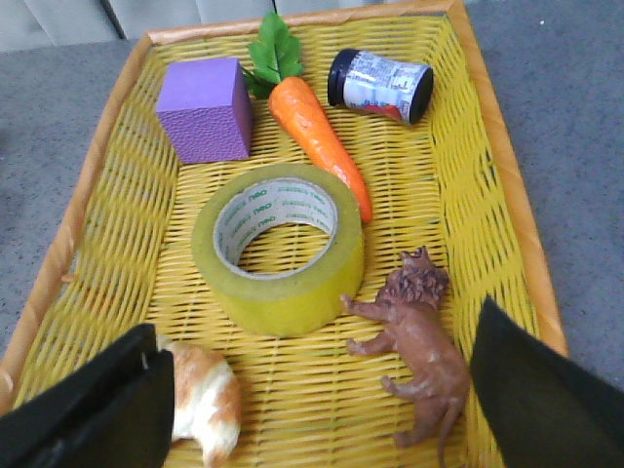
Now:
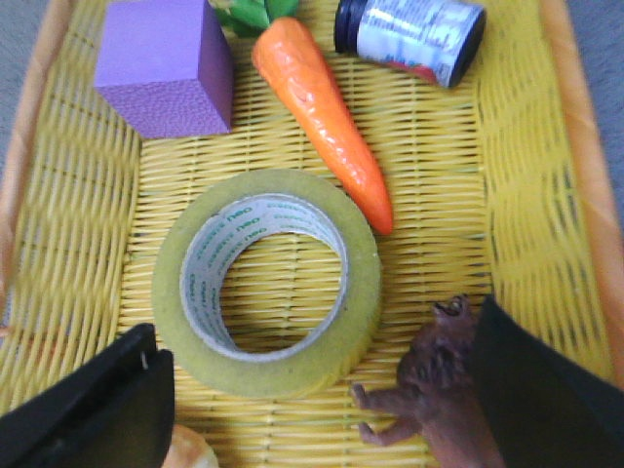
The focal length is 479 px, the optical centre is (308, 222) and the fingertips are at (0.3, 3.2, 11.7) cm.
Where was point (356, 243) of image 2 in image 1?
[343, 204]
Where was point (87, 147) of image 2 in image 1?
[141, 162]
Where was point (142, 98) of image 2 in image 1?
[189, 123]
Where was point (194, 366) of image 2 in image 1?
[223, 284]
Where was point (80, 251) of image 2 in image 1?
[129, 234]
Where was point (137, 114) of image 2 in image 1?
[182, 138]
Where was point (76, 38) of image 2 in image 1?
[141, 89]
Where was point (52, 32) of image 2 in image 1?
[126, 80]
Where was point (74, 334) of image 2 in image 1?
[119, 294]
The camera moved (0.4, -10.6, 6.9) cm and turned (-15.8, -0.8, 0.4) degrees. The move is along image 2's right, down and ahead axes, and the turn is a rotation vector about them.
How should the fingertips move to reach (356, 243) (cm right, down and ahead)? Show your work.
In image 1: (343, 204)
Lens distortion: small
Without the rotation = (343, 204) rotated by (15.8, 0.8, -0.4) degrees = (351, 66)
Disparity in y = 66 − 243 = -177 px
Pixels from centre = 66 − 222 = -156 px
Depth = (focal length × move down − pixels from centre × move ahead) ÷ disparity = (479 × (-10.6) − (-156) × 6.9) ÷ (-177) = (-5077.4 − (-1076.4)) ÷ (-177) = -4001 ÷ (-177) = 22.6 cm
Right of the camera = (x − centre x) × depth ÷ focal length = (356 − 308) × 22.6 ÷ 479 = 2.3 cm
Down from the camera = (y − centre y) × depth ÷ focal length = (243 − 222) × 22.6 ÷ 479 = 1.0 cm
From the fingertips = (right, down, depth) − fingertips = (2.3, 1.0, 22.6) − (0.3, 3.2, 11.7) = (2.0, -2.2, 10.9) cm
Is that point where the fingertips would close? no
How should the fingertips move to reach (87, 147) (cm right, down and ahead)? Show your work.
In image 1: (141, 162)
Lens distortion: small
Without the rotation = (141, 162) rotated by (15.8, 0.8, -0.4) degrees = (135, 21)
Disparity in y = 21 − 147 = -126 px
Pixels from centre = 21 − 222 = -201 px
Depth = (focal length × move down − pixels from centre × move ahead) ÷ disparity = (479 × (-10.6) − (-201) × 6.9) ÷ (-126) = (-5077.4 − (-1386.9)) ÷ (-126) = -3690.5 ÷ (-126) = 29.3 cm
Right of the camera = (x − centre x) × depth ÷ focal length = (87 − 308) × 29.3 ÷ 479 = -13.5 cm
Down from the camera = (y − centre y) × depth ÷ focal length = (147 − 222) × 29.3 ÷ 479 = -4.6 cm
From the fingertips = (right, down, depth) − fingertips = (-13.5, -4.6, 29.3) − (0.3, 3.2, 11.7) = (-13.8, -7.8, 17.6) cm
Is that point where the fingertips would close? no
